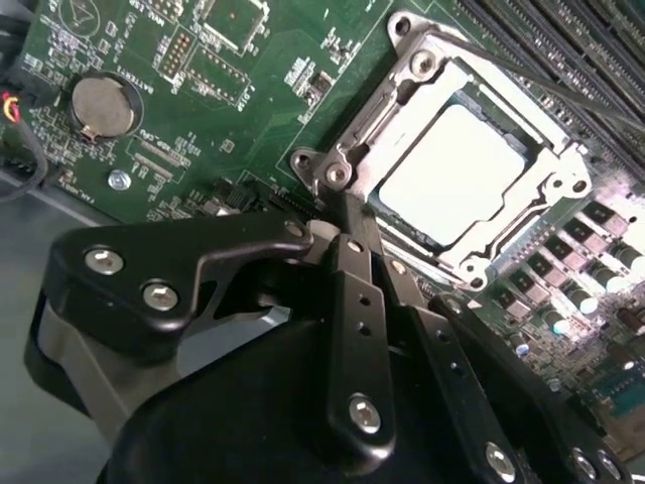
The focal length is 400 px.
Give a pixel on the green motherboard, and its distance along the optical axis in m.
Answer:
(203, 61), 0.135 m

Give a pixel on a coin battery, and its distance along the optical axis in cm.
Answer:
(102, 106), 13.5 cm

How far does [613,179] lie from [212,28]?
163 millimetres

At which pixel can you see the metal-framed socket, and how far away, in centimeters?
(454,173), 14.8 centimeters

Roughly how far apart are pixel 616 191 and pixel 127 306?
184mm

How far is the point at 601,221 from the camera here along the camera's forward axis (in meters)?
0.163

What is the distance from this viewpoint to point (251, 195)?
5.63 inches

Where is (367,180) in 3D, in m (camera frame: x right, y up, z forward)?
(0.017, 0.022, 0.149)

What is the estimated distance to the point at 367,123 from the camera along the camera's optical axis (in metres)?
0.141

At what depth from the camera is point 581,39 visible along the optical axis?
0.435ft

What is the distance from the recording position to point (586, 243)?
0.165 metres

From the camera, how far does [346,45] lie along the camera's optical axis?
13.4cm

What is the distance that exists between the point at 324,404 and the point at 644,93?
6.32 inches

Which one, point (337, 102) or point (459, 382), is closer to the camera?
point (459, 382)

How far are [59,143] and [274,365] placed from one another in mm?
129

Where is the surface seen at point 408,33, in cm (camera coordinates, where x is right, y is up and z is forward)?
(2.9, 6.8, 13.1)

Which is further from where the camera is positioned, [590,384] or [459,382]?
[590,384]

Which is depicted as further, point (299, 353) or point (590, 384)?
point (590, 384)

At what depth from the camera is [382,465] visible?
0.063m

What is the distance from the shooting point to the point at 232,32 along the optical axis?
0.432 ft
